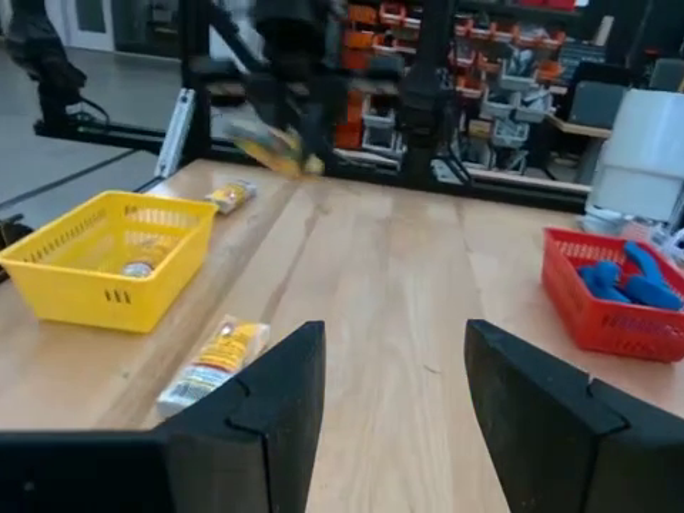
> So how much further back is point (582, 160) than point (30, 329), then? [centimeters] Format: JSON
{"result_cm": 200.8}
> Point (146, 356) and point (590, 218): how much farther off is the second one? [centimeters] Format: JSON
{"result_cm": 32.3}
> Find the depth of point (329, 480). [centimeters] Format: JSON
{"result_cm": 26.0}
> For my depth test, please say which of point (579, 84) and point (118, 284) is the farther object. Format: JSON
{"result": "point (579, 84)"}
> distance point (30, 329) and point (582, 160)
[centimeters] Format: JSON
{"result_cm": 255.6}
